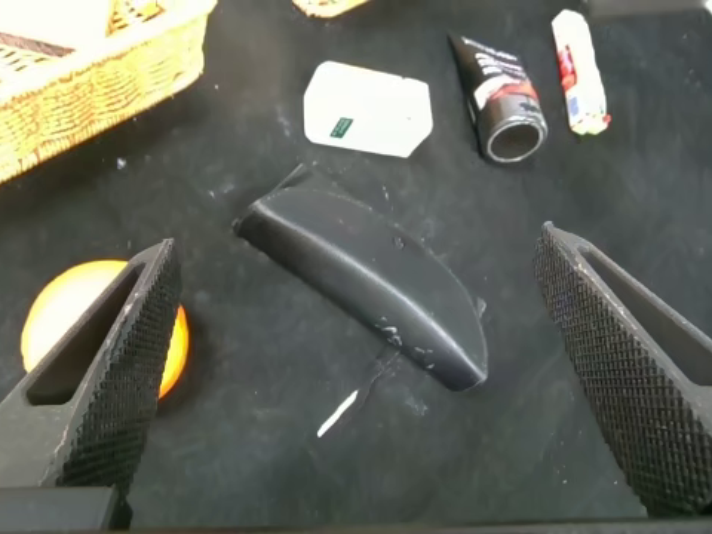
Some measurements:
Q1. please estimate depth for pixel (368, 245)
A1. 290 mm.

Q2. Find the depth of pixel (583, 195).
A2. 435 mm.

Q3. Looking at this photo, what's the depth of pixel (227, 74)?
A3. 327 mm.

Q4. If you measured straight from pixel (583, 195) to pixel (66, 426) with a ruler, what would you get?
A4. 448 mm.

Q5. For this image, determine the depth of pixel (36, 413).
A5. 70 mm.

